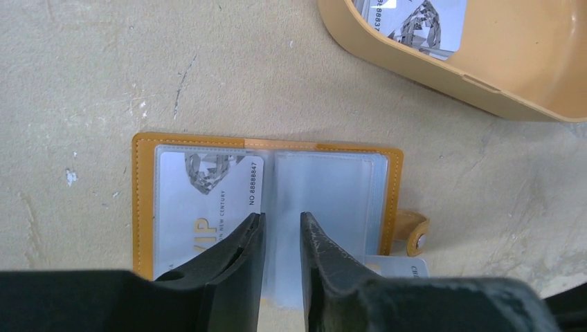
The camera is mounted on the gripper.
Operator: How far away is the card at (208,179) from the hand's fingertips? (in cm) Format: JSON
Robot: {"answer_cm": 4.7}
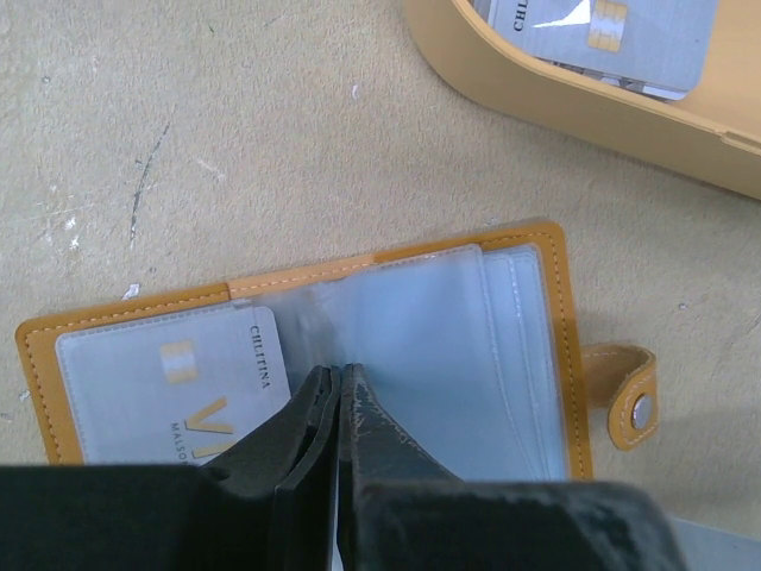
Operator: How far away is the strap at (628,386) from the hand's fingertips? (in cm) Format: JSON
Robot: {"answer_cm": 8.1}
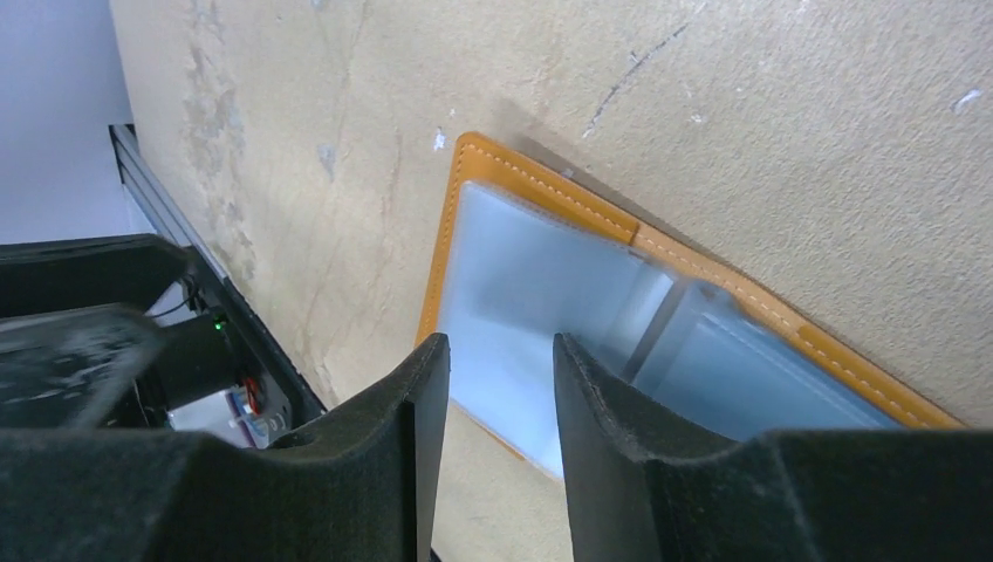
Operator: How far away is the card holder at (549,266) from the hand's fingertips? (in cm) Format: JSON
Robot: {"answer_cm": 2.8}
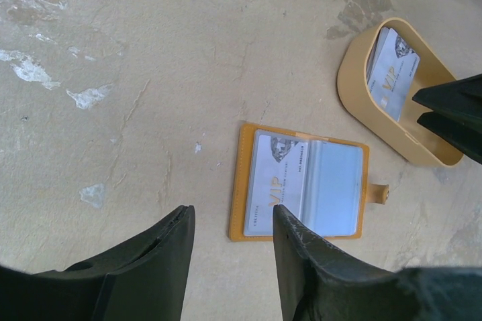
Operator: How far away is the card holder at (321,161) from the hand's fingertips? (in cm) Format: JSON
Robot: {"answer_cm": 16.0}
